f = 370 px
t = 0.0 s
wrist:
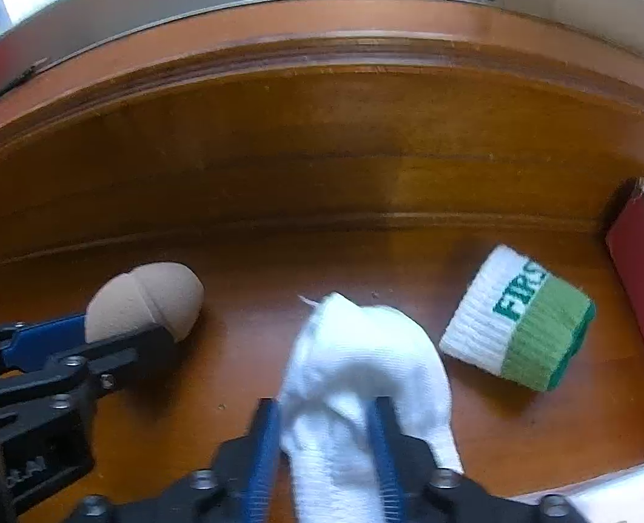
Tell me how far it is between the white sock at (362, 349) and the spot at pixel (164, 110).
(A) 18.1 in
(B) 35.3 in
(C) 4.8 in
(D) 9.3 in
C
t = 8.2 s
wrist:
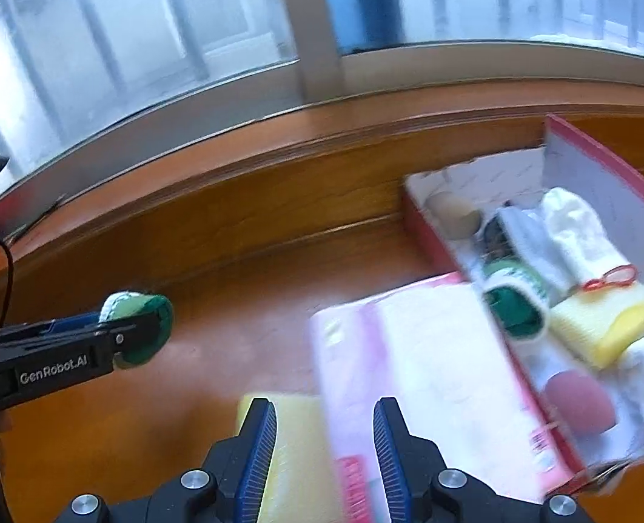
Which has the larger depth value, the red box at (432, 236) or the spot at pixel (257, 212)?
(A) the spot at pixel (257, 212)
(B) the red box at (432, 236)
A
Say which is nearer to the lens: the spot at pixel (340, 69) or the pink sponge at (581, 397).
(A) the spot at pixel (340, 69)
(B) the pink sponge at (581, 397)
B
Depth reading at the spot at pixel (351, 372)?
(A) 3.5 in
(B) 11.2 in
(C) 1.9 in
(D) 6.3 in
D
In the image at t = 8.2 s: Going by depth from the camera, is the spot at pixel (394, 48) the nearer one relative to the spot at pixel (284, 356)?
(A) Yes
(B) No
B
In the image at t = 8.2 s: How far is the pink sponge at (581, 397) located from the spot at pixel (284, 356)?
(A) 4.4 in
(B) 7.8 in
B
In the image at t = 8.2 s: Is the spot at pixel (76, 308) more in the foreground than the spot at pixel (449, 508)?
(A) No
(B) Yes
A
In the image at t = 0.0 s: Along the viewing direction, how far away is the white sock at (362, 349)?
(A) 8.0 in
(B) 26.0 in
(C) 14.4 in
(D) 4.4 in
D
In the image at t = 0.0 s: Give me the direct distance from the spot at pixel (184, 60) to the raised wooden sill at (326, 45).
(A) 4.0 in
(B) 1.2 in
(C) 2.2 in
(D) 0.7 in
C
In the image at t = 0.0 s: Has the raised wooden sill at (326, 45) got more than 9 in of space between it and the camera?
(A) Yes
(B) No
B
